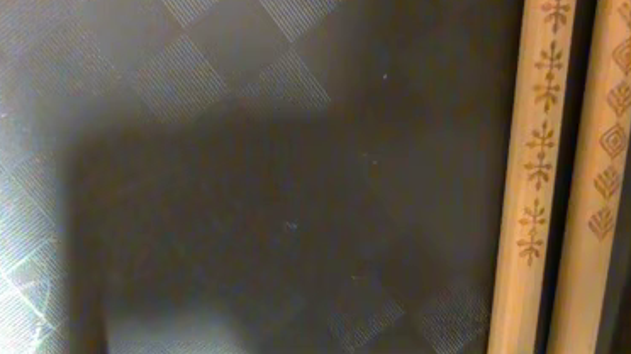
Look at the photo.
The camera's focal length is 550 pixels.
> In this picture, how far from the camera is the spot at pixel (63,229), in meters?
Roughly 0.092 m from the viewpoint.
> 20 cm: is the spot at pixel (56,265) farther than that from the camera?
nope
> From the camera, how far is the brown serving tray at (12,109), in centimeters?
The depth is 8.9 cm.
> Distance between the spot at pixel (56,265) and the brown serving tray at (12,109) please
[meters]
It's about 0.027 m.
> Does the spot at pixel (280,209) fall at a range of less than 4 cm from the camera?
nope
